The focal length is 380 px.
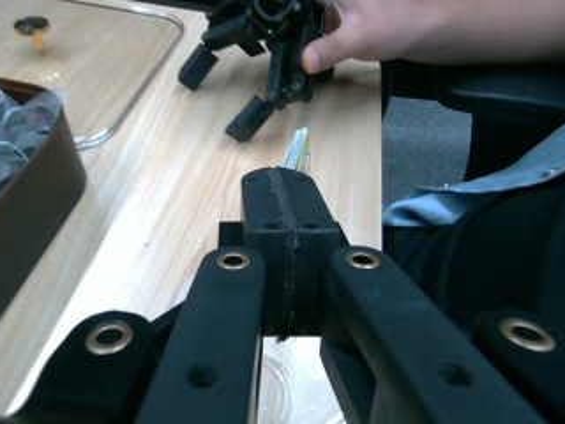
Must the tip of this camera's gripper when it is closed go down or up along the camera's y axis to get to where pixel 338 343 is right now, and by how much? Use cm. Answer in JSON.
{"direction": "down", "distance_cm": 2.2}

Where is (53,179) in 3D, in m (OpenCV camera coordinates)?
(-0.147, -0.021, 0.231)

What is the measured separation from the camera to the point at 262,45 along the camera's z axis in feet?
1.190

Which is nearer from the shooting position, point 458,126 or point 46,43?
point 46,43

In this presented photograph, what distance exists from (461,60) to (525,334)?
356 mm

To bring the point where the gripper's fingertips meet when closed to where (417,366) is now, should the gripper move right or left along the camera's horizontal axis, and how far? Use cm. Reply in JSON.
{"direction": "right", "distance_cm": 1.9}

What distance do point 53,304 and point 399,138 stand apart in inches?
55.36

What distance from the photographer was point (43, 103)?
23.6 cm

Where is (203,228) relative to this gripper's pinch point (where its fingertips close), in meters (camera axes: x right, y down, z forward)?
(-0.056, 0.006, 0.156)

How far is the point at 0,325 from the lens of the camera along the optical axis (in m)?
0.206

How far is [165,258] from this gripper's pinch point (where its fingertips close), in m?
0.158

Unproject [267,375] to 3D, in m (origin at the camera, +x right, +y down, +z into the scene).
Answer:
(-0.009, 0.090, 0.210)

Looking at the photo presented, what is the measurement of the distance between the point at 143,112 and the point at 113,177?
84mm

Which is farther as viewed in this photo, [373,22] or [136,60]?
[136,60]

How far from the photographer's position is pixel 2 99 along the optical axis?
0.236 m

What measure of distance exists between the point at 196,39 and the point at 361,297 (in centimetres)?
43.7

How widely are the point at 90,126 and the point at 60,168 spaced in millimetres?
99

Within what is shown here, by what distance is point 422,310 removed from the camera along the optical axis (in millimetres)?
66

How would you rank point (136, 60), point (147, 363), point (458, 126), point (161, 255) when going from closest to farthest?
1. point (147, 363)
2. point (161, 255)
3. point (136, 60)
4. point (458, 126)

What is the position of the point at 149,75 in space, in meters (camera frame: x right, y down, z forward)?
(-0.137, -0.140, 0.378)

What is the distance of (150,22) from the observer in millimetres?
446

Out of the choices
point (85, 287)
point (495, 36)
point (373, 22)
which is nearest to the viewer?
point (85, 287)

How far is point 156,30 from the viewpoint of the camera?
0.435m

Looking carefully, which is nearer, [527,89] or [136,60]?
[527,89]

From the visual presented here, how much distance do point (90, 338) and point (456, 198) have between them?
0.372 meters

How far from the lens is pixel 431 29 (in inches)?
12.98

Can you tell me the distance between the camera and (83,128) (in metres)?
0.316
